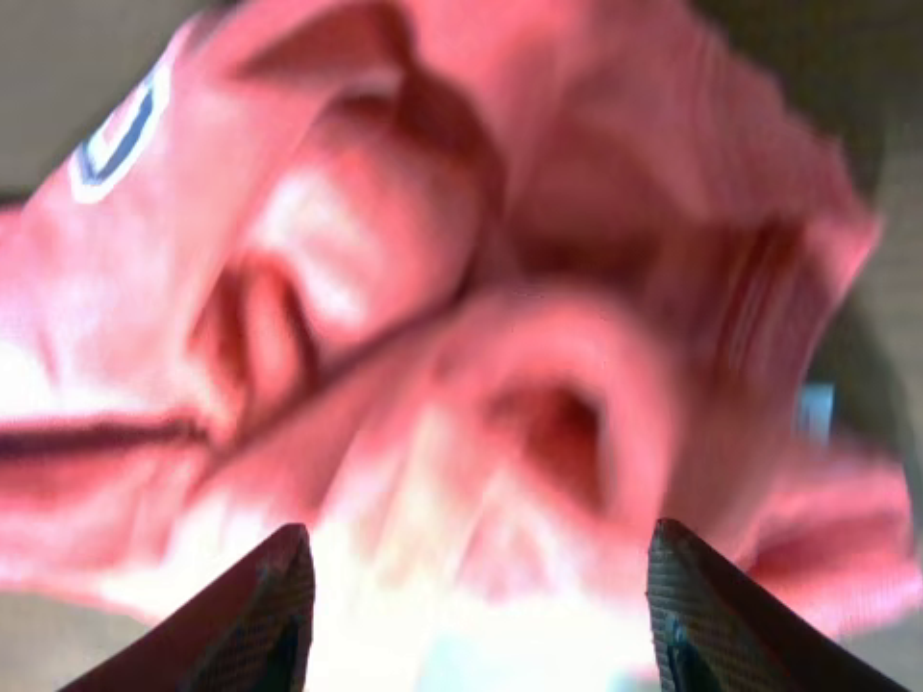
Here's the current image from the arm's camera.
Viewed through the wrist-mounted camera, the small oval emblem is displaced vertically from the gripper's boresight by 52mm up.
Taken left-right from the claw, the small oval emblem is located 95mm left.
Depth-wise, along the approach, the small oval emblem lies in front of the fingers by 98mm.
